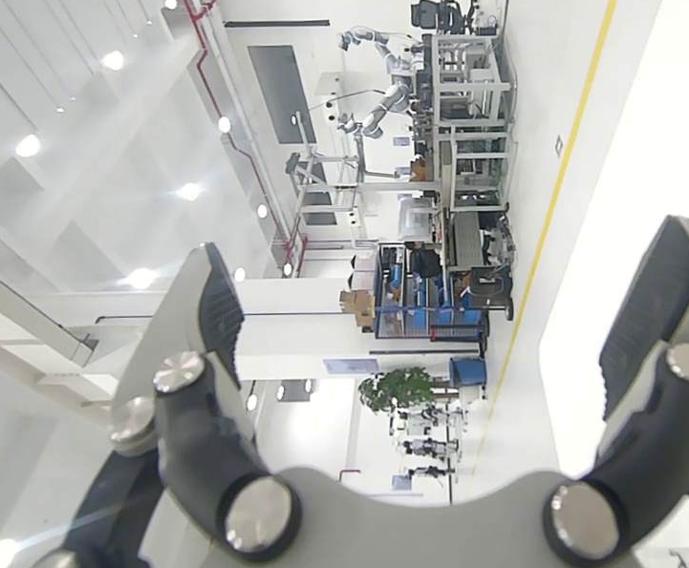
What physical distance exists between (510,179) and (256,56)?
458.1 centimetres

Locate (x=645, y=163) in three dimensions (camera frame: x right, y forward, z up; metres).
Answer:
(0.351, 0.424, 0.138)

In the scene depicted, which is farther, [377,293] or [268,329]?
[268,329]

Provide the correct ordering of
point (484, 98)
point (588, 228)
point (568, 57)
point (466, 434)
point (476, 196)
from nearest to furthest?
1. point (588, 228)
2. point (568, 57)
3. point (484, 98)
4. point (476, 196)
5. point (466, 434)

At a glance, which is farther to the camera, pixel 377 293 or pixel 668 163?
pixel 377 293

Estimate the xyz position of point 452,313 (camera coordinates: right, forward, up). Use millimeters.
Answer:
(1453, 5548, -359)

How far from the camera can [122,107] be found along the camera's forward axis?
4.788 meters

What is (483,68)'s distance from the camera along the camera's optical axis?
12.772 feet

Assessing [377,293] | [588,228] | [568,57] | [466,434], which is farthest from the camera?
[466,434]

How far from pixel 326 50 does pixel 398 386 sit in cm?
517.3

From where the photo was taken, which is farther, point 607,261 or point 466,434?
point 466,434

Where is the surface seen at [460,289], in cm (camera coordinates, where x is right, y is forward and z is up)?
(141.4, 501.4, -4.7)

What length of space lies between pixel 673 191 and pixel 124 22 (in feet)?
16.259

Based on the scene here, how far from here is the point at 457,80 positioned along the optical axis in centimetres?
383.1

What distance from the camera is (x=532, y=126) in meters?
3.201

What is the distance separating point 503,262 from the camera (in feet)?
14.110

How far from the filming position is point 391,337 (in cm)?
610.9

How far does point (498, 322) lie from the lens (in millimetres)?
4996

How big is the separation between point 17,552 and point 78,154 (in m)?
3.990

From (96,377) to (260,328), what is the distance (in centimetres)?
201.6

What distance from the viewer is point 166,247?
6366 mm

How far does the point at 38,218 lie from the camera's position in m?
4.401

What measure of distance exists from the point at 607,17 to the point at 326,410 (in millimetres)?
7208
